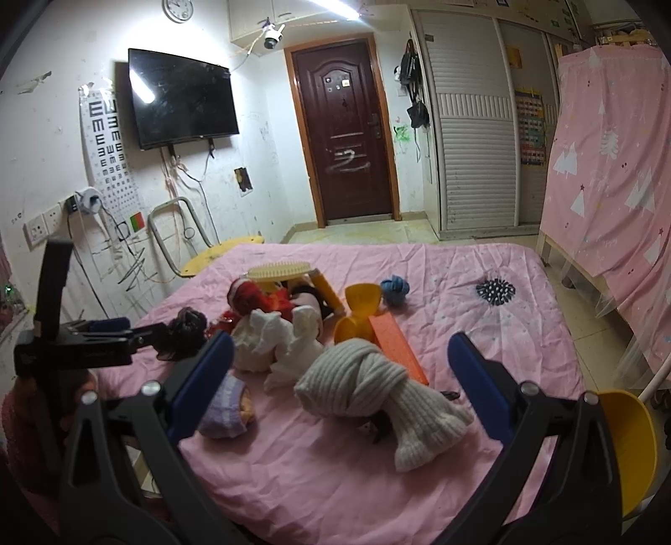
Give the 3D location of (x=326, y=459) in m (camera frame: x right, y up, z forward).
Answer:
(-0.010, -0.135, 0.141)

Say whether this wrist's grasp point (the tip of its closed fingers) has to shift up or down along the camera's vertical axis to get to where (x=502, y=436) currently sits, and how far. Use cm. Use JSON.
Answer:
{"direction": "down", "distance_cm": 1.7}

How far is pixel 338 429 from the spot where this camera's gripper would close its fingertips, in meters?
0.093

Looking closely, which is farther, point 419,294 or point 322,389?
point 419,294

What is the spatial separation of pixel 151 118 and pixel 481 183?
226.6 cm

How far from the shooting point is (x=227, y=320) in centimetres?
25.1

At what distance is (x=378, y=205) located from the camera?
270.4 cm

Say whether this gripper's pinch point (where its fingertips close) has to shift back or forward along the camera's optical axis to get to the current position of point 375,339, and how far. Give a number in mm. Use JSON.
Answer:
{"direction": "forward", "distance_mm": 94}

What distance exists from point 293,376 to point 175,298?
0.310 metres

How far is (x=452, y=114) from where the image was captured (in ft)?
5.228

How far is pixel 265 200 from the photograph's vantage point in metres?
2.208

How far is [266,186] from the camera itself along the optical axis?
224.9 centimetres

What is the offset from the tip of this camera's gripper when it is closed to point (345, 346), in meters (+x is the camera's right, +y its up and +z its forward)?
(0.003, -0.019, 0.038)

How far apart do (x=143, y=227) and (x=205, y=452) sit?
113.0 centimetres

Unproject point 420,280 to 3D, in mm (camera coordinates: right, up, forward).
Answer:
(105, -20, 323)

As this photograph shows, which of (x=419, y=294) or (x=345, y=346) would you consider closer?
(x=345, y=346)

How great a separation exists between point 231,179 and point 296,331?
5.798ft

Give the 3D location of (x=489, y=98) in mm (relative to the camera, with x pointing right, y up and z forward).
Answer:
(1176, 1301, 1463)

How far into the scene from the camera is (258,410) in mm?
186

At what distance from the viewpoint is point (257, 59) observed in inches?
75.51

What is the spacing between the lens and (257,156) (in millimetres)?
2075

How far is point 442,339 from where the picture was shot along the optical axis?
22.7 centimetres

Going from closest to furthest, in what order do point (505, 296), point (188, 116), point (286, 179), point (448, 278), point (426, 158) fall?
point (505, 296)
point (448, 278)
point (188, 116)
point (426, 158)
point (286, 179)

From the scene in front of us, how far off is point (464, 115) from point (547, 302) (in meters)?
1.936

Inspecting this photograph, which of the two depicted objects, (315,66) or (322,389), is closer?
(322,389)

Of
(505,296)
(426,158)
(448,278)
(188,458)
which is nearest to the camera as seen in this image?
(188,458)

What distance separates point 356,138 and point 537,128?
1795 mm
